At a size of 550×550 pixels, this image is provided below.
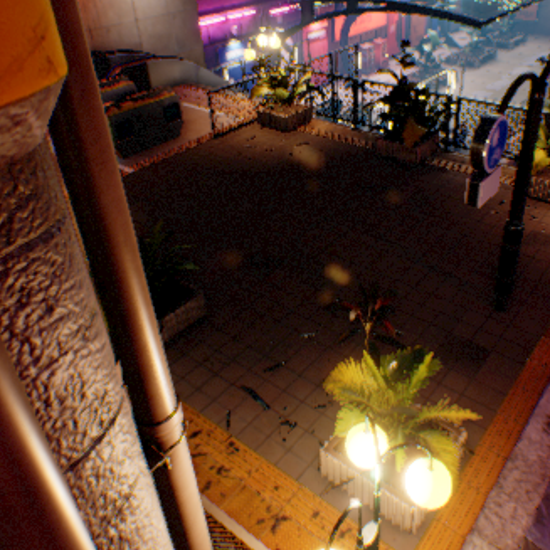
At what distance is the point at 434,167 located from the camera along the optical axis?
11164mm

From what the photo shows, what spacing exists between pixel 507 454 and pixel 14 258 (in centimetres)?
546

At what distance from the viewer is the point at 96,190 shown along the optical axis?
2094 millimetres

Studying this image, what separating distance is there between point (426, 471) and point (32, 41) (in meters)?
3.04

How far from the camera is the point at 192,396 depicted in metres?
6.68

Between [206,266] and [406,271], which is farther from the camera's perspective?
[206,266]

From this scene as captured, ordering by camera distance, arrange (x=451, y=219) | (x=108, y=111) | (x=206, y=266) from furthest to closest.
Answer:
(x=108, y=111), (x=451, y=219), (x=206, y=266)

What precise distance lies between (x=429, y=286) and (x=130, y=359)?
6.11m

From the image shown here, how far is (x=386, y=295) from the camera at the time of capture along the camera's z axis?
5192mm

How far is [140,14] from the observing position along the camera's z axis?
20.0 m

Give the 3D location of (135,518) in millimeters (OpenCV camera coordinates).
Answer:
(-542, 960, 2328)

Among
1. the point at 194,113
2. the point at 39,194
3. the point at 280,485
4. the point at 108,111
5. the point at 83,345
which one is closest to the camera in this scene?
the point at 39,194

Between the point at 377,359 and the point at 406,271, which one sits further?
the point at 406,271

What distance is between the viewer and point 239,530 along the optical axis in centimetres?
409

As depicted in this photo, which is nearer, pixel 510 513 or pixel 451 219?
pixel 510 513

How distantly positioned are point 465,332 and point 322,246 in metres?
2.90

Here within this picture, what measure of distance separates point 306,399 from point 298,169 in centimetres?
636

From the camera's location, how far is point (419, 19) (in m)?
42.5

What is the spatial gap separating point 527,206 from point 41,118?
9766mm

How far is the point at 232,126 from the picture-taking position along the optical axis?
13914 mm

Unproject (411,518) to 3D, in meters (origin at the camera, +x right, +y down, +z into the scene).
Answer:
(1.23, 2.12, 4.88)

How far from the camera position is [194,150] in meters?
12.8

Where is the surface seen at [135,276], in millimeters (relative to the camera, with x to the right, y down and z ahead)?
(-582, -7, 2375)
